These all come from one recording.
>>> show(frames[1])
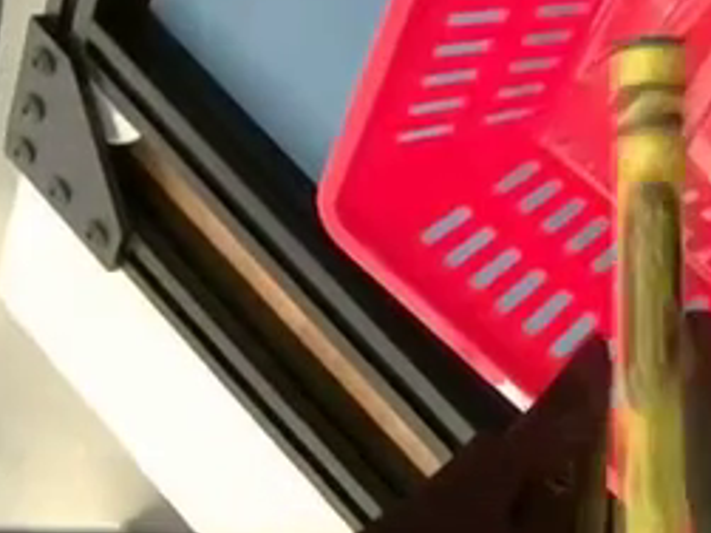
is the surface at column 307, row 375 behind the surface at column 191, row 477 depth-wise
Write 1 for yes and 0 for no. 0
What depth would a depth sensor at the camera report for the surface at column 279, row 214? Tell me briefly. I'd estimate 0.272 metres.
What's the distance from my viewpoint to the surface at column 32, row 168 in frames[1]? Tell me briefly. About 0.340 metres from the camera.
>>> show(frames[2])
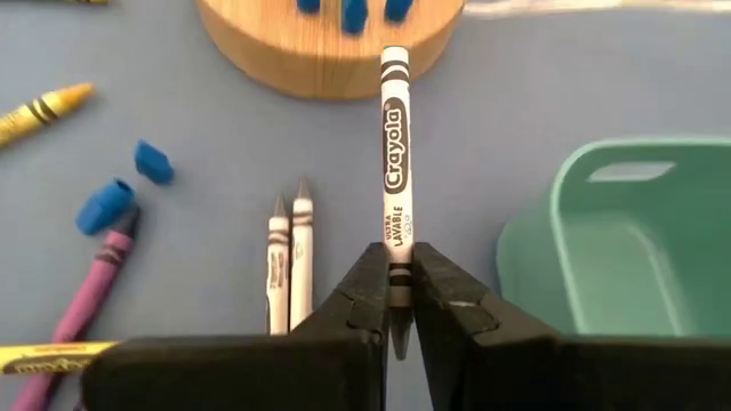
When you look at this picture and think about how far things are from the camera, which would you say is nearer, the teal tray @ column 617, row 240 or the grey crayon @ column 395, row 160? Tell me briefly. The closer one is the grey crayon.
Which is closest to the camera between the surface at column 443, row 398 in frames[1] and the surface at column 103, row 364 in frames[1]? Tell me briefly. Should be the surface at column 443, row 398 in frames[1].
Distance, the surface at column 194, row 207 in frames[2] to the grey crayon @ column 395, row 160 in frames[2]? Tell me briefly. I'd say 0.101 metres.
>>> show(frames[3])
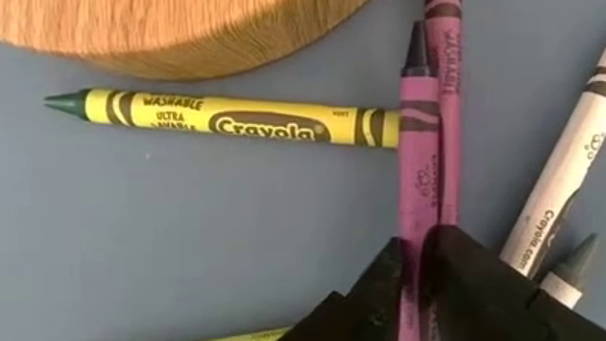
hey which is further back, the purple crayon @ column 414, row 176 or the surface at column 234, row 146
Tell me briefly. The surface at column 234, row 146 is farther.
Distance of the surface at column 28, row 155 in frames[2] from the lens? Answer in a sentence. The surface at column 28, row 155 in frames[2] sits about 0.160 metres away.
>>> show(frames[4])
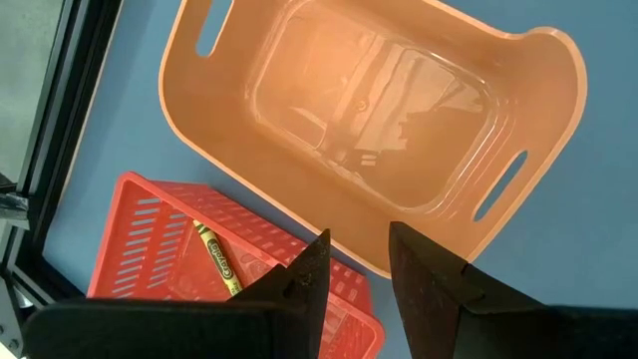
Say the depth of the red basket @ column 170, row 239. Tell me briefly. Around 0.222 metres.
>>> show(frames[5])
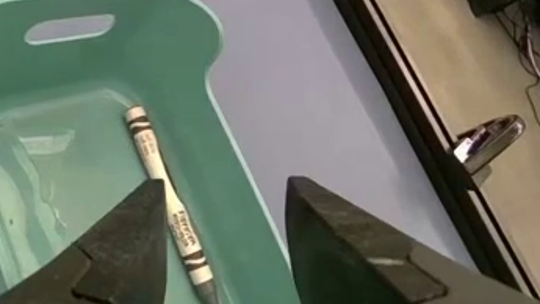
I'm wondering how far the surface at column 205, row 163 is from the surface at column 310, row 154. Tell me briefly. About 0.077 metres.
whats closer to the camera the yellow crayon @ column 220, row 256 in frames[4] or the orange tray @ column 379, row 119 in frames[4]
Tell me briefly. the orange tray
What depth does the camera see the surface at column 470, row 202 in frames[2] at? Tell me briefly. Approximately 0.178 metres.
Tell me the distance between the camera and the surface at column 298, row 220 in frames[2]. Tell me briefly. Approximately 0.158 metres.
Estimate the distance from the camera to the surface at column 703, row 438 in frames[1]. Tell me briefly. Close to 0.085 metres.
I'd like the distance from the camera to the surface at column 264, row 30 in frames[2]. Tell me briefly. 0.157 metres or so.
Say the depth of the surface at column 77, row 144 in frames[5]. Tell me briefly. Close to 0.199 metres.
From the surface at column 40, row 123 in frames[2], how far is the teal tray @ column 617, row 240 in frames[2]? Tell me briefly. I get 0.267 metres.
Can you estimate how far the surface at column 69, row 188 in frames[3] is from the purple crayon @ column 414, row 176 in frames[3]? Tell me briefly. Straight line: 0.090 metres.
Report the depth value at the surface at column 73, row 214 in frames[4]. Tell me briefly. That's 0.267 metres.
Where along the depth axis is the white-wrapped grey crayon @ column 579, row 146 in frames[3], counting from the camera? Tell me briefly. It's 0.101 metres away.
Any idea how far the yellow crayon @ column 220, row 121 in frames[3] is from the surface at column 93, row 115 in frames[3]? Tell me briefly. I'd say 0.033 metres.
